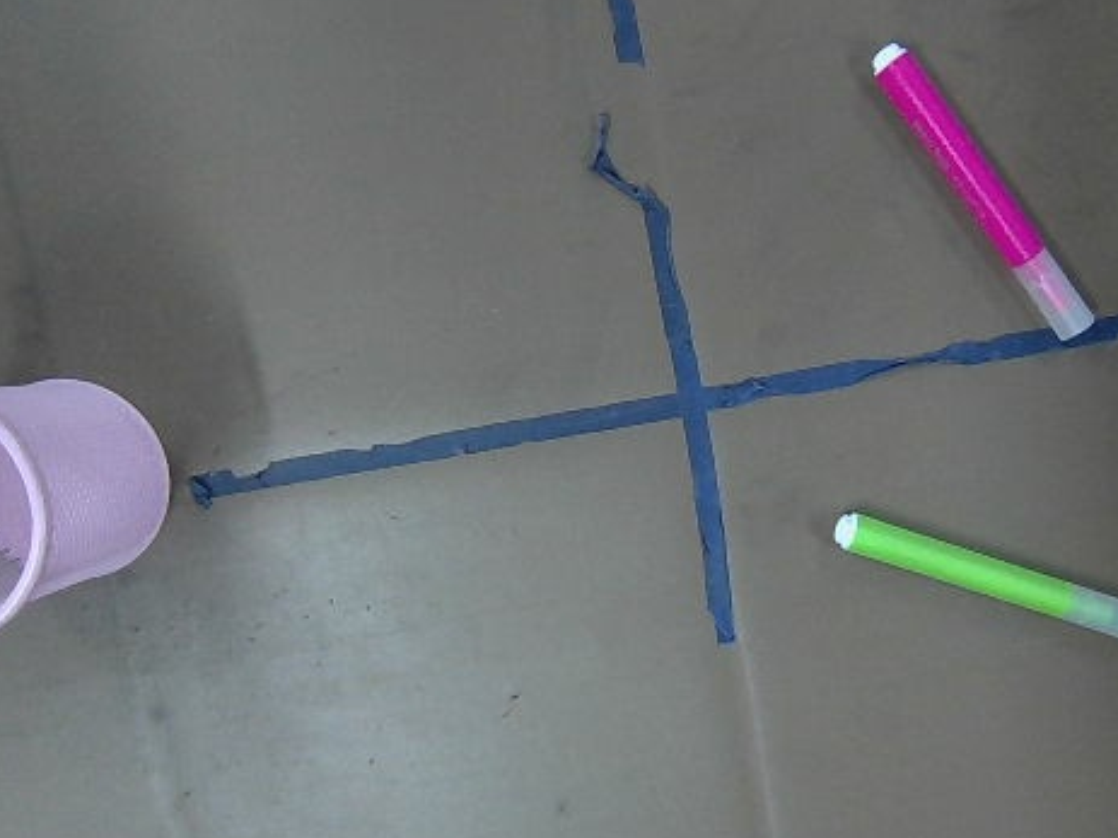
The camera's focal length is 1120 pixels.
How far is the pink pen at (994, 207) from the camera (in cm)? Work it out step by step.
True size ≈ 13.4 cm
Opposite edges: (882, 49), (1081, 330)
Size in pixels = sqrt((1081 - 882)^2 + (330 - 49)^2) = 344 px
Depth = focal length * true size / size in pixels = 1120 * 13.4 / 344 = 43.6 cm
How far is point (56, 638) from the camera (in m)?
0.465
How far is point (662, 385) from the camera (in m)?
0.452
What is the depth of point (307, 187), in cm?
44.2
